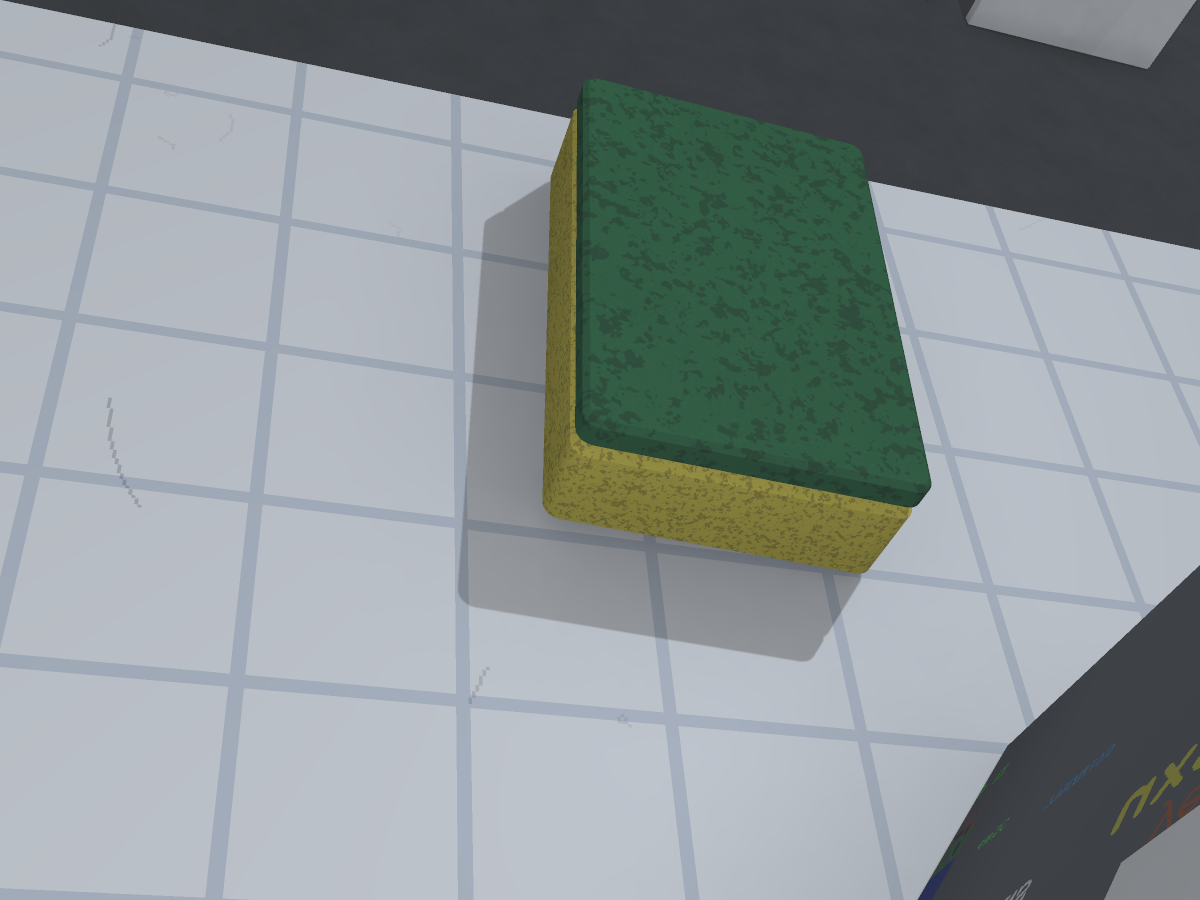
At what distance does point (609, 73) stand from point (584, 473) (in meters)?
1.303

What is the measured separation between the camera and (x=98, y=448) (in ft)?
0.706

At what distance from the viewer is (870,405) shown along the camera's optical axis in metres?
0.235

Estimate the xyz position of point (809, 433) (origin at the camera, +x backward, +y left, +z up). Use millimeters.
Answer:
(-226, -34, 3)

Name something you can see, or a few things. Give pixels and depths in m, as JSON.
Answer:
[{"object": "sponge", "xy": [723, 337], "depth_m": 0.235}]

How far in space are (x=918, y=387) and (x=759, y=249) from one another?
0.053 metres

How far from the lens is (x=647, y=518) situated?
23.1 centimetres

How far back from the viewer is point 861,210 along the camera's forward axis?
0.271m

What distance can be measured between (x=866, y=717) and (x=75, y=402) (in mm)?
135

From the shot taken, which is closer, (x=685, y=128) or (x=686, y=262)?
(x=686, y=262)

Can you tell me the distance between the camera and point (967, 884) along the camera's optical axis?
18.3 centimetres

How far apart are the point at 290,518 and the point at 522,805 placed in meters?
0.058

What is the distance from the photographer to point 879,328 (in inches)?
9.81

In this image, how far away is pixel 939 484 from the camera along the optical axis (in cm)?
26.7

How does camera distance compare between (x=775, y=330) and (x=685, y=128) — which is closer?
(x=775, y=330)

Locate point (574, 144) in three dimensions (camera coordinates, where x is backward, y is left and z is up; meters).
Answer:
(-0.270, 0.005, 0.059)

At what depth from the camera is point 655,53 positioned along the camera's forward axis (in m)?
1.514

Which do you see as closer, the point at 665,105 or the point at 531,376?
the point at 531,376
